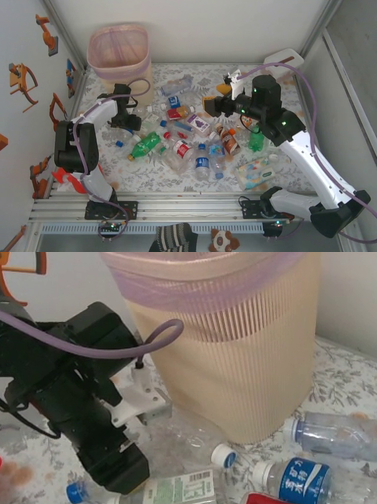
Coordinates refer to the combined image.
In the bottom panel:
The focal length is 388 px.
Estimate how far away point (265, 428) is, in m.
0.57
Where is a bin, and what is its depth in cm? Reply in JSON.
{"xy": [230, 317], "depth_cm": 42.4}
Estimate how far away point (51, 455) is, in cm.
66.0
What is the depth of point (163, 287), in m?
0.41
